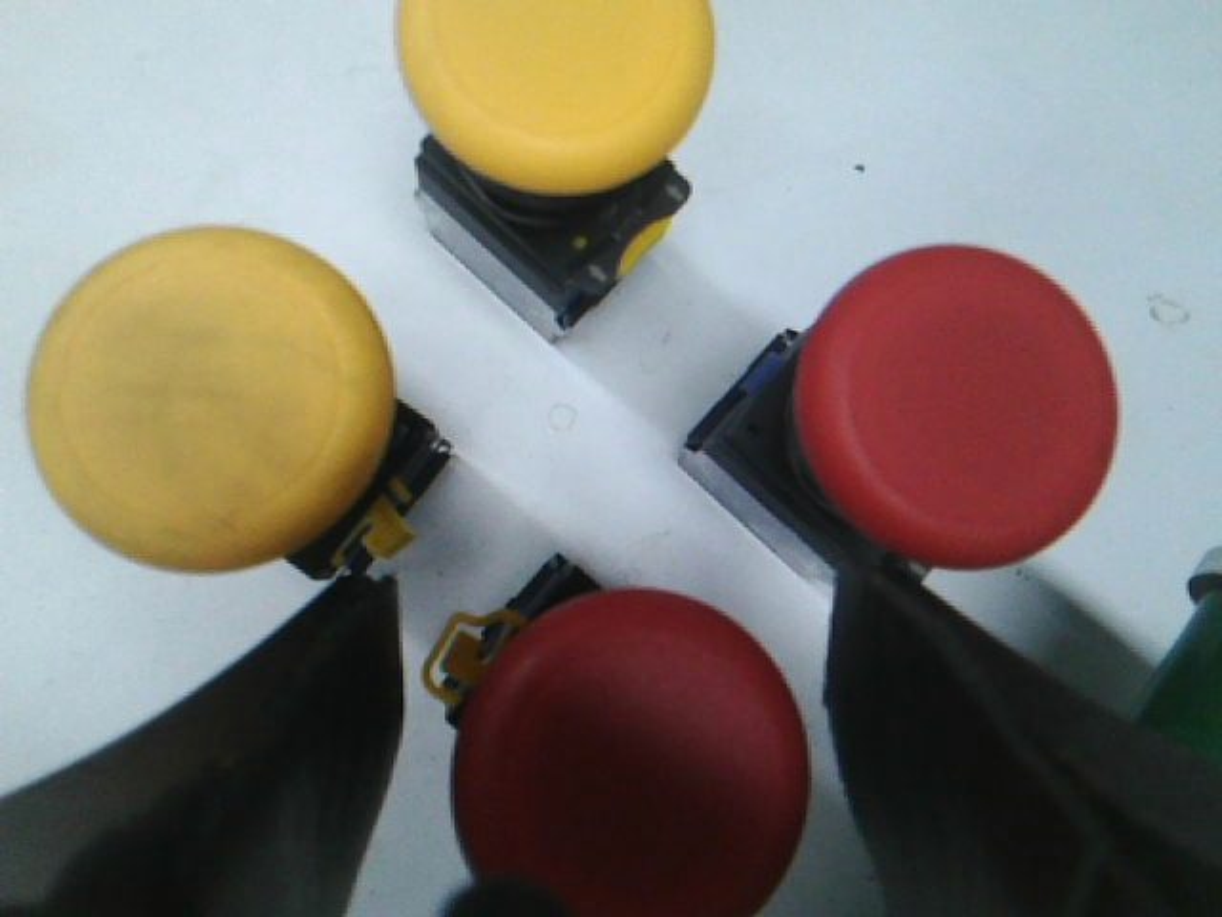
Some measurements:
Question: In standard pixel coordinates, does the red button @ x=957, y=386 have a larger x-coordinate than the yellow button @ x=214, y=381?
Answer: yes

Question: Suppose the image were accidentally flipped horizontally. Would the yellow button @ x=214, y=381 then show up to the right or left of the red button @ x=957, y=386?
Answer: right

